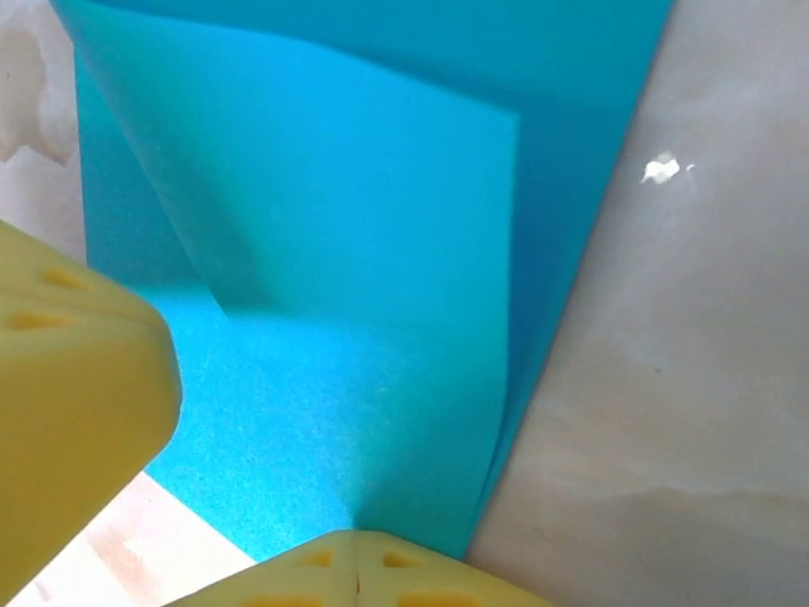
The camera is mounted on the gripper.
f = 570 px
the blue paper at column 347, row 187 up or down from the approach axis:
up
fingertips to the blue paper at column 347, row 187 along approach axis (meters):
0.008
